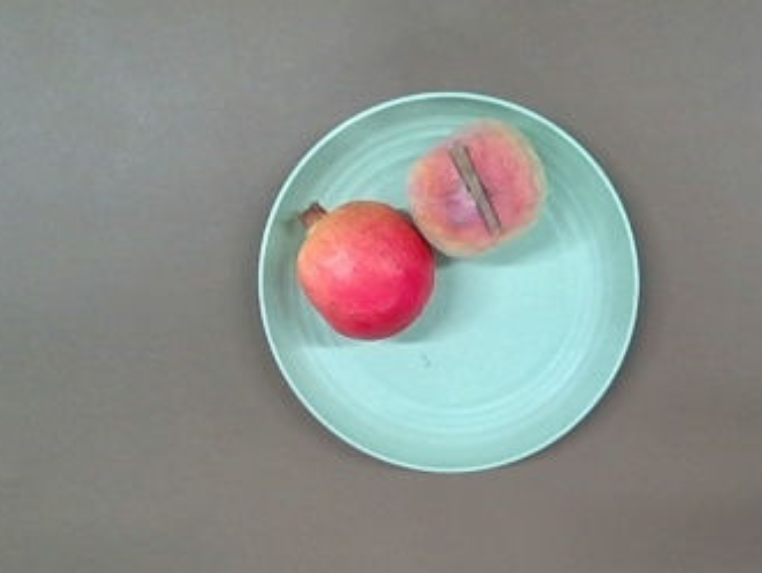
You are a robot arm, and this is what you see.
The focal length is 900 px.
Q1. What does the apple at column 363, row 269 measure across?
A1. 7.4 centimetres

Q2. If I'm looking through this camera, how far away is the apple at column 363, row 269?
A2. 48.0 centimetres

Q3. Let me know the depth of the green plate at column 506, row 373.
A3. 56.2 centimetres

